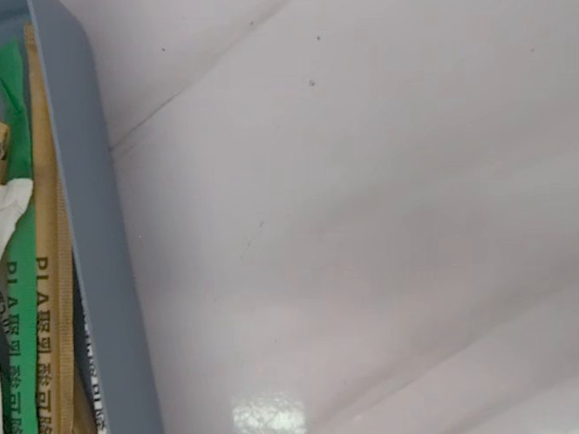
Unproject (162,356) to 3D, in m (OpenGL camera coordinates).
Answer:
(-0.042, -0.043, -0.186)

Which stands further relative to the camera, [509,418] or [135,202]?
[135,202]

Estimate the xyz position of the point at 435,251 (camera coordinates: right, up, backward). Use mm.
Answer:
(41, -9, -169)

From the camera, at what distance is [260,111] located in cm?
18.2

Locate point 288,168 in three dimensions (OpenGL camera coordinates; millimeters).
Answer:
(-1, 13, -179)

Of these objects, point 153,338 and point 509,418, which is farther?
point 153,338

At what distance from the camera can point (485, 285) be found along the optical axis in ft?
0.542

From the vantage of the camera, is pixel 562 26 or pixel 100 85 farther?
pixel 100 85

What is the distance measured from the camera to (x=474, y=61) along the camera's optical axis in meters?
0.168

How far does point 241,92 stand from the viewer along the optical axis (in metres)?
0.184

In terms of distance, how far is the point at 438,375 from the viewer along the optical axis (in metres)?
0.167

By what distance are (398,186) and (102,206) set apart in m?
0.088

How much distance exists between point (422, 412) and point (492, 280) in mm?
40

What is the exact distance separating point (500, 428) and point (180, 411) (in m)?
0.096

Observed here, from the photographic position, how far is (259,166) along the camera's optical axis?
0.595ft

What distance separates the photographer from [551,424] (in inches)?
6.29

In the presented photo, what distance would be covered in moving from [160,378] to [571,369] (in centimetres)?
12.0

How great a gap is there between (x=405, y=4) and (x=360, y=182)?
4.9 cm

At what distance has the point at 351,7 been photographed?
0.177 m

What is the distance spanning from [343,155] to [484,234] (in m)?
0.045

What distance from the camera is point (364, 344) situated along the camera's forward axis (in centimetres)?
17.2
